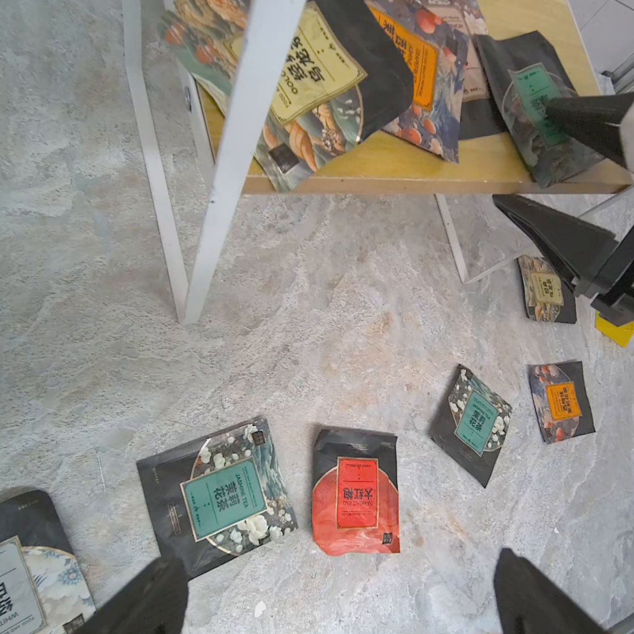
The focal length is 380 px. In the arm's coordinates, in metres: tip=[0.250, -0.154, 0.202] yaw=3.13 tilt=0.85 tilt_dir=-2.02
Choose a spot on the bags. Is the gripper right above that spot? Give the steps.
Bags: pixel (357, 498)
Spot straight below the gripper: (225, 508)
Gap right in the picture ~ 0.098 m
Gap up in the picture ~ 0.003 m
Picture right, in the arm's axes = (cos(yaw), sin(yaw)) = (cos(3.13), sin(3.13)) = (-1.000, 0.012)
Picture up, in the arm's axes = (-sin(yaw), cos(yaw)) = (-0.012, -1.000)
Move = gap right * picture right + gap up * picture up = 0.098 * (-1.000, 0.012) + 0.003 * (-0.012, -1.000) = (-0.098, -0.002) m
New position = tip + move = (0.250, -0.154) + (-0.098, -0.002) = (0.152, -0.156) m
Length of the move = sqrt((-0.098)**2 + (-0.002)**2) = 0.098 m
Lined up (within 0.02 m)? 0.098 >= 0.02, so no
